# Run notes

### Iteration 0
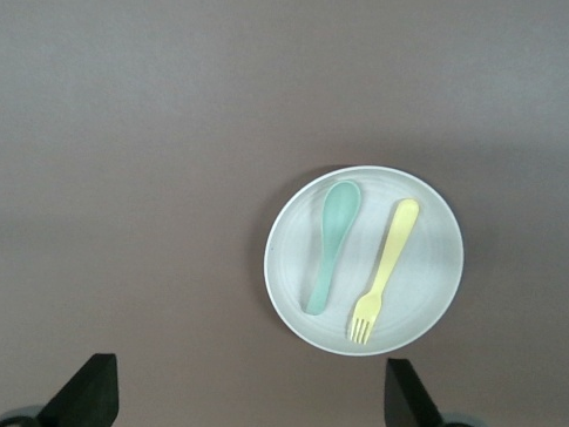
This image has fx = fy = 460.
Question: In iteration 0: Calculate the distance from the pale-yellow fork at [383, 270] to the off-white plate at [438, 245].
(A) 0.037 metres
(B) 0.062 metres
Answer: B


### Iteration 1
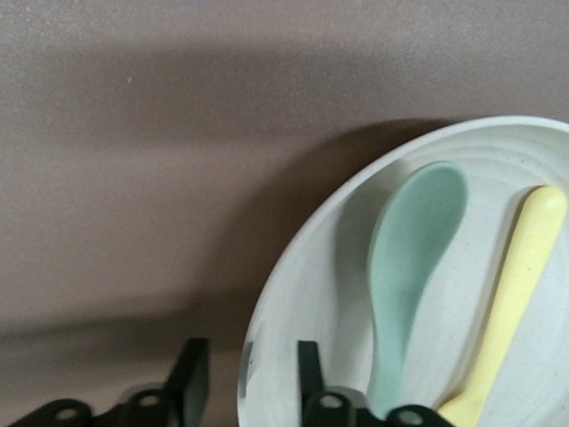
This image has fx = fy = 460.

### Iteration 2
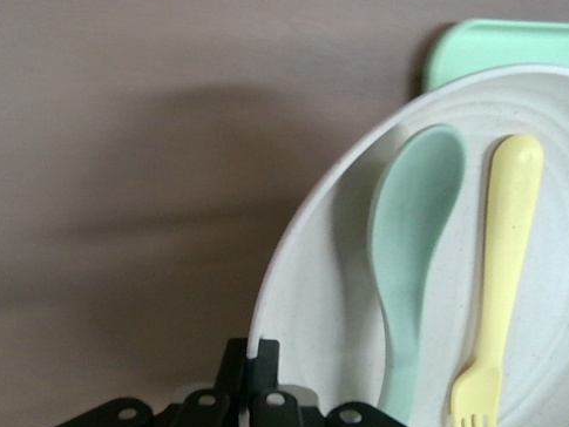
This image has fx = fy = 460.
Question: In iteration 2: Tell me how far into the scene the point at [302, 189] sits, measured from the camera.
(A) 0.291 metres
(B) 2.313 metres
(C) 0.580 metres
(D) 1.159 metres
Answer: A

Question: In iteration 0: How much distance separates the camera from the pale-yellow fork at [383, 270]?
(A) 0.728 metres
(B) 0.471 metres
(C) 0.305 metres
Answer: B

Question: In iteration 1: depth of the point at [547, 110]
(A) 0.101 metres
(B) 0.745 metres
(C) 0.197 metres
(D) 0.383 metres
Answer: C

